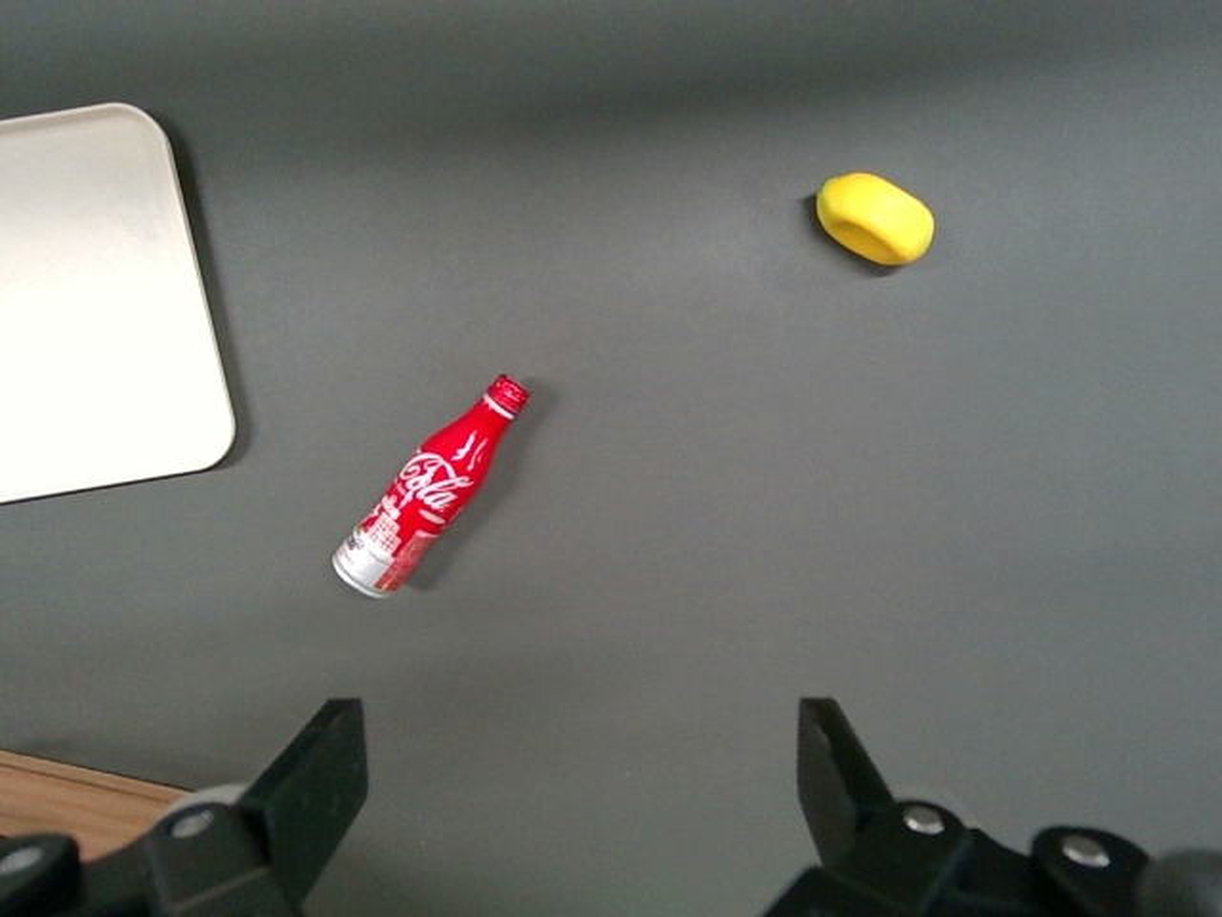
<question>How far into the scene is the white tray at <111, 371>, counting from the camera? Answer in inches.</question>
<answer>Roughly 21.7 inches.</answer>
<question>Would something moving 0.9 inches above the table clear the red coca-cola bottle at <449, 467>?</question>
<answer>No.</answer>
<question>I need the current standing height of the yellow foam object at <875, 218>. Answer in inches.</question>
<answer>Roughly 1.7 inches.</answer>
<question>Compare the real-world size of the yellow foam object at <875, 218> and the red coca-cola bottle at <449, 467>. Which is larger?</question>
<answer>The red coca-cola bottle.</answer>
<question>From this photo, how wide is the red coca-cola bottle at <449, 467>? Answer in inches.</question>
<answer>Roughly 1.9 inches.</answer>
